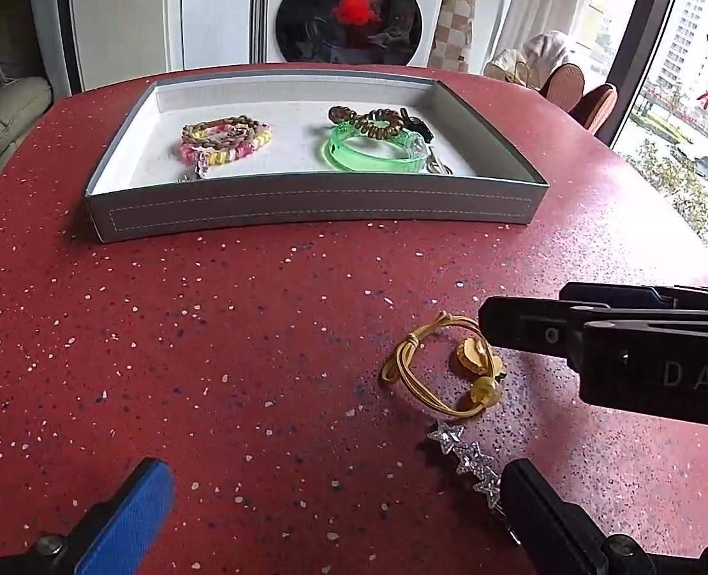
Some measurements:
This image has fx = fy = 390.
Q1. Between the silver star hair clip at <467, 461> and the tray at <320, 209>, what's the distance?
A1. 15.5 cm.

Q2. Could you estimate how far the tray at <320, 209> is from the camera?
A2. 22.4 cm.

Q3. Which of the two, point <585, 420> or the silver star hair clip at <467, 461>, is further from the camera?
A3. Point <585, 420>.

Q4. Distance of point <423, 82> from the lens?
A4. 37.6 cm.

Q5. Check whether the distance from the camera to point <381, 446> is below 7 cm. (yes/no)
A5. No.

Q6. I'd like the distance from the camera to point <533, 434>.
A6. 15.7 cm.

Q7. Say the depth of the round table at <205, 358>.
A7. 16.1 cm.

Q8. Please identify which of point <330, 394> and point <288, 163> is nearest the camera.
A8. Point <330, 394>.

